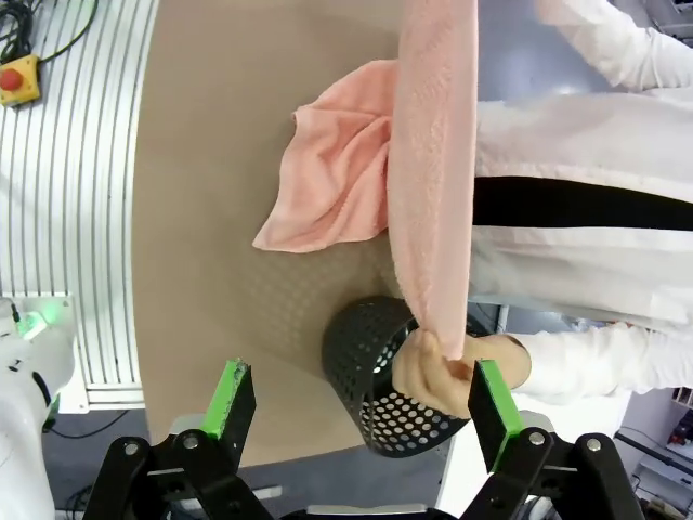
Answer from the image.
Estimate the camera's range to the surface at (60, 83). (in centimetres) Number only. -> 52.1
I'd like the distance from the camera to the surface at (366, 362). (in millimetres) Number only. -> 506
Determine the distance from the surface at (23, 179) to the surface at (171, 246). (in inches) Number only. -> 13.9
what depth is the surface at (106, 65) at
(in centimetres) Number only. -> 55.4
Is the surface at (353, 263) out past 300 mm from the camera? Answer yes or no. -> yes
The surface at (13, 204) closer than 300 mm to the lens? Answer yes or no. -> no
